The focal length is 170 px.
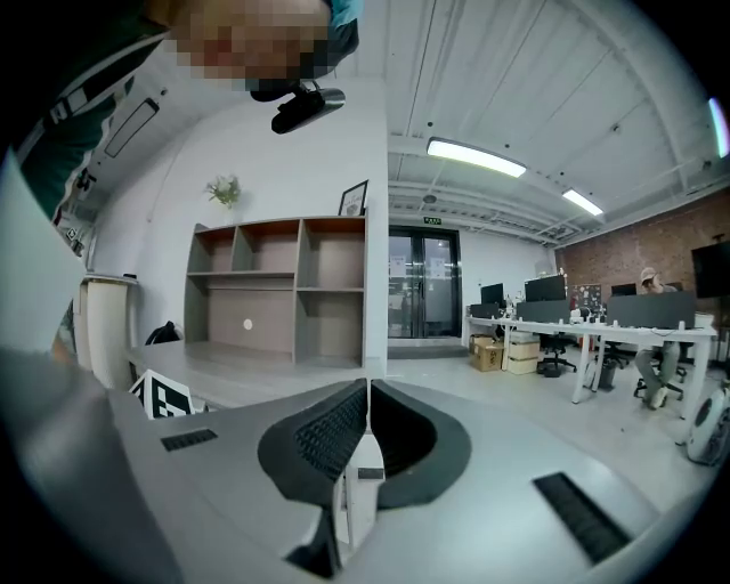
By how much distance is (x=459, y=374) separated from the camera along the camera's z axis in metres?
2.27

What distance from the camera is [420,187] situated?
91.18 inches

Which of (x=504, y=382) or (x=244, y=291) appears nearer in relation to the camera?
(x=244, y=291)

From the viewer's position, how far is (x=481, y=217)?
3.24 meters

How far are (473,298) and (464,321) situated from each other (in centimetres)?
55.5

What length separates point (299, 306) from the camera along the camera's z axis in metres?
0.64

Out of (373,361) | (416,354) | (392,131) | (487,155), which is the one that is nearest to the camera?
(373,361)

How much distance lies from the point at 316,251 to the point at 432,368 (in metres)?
2.67

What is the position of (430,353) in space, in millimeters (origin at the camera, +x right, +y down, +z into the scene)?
(1245, 1264, 3284)

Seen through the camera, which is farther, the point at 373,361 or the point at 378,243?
the point at 378,243

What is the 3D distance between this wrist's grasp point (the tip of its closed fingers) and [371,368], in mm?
521

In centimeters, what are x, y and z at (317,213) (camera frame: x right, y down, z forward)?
(-25.2, -37.7, 77.7)

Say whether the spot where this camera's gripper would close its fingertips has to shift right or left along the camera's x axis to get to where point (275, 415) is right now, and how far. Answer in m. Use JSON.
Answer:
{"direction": "left", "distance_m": 0.036}

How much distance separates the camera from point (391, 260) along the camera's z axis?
3.60 m

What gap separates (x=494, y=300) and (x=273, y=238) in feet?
10.96

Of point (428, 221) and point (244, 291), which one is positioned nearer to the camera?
point (244, 291)

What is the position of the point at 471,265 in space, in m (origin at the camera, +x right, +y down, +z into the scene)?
(2.317, -0.588, 3.545)

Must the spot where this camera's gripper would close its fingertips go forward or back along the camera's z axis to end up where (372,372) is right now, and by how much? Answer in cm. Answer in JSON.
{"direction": "forward", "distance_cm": 44.1}

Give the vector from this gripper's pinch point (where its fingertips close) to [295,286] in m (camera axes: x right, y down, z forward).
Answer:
(-0.266, -0.069, 0.503)

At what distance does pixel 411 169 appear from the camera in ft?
7.02

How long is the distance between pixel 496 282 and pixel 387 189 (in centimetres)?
398.7

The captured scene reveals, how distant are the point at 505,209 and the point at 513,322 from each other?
2.09 m

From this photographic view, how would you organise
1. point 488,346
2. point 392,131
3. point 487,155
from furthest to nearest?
point 488,346
point 392,131
point 487,155

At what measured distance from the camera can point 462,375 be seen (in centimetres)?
221.0

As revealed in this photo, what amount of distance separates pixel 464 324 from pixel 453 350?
63.7 centimetres

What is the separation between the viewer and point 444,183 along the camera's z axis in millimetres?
2360

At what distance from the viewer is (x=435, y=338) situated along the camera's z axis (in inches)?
138.50
